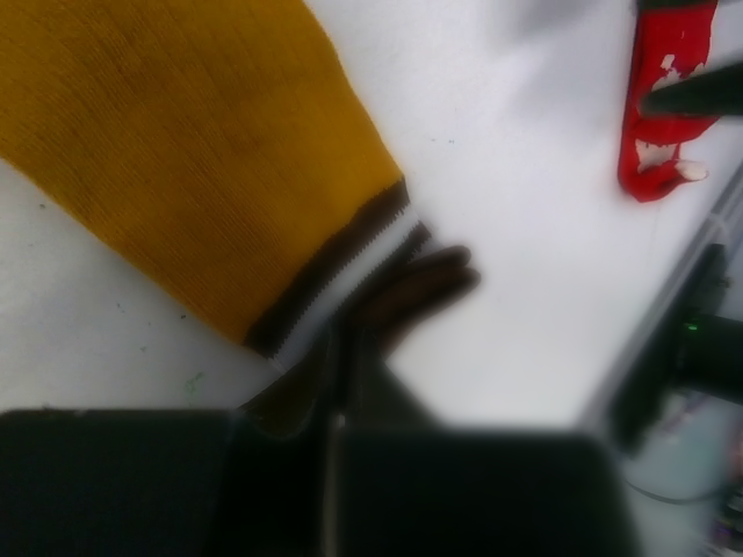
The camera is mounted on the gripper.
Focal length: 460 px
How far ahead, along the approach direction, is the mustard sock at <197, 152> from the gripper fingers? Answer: ~1.7 cm
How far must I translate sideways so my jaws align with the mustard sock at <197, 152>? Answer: 3.8 cm to the left
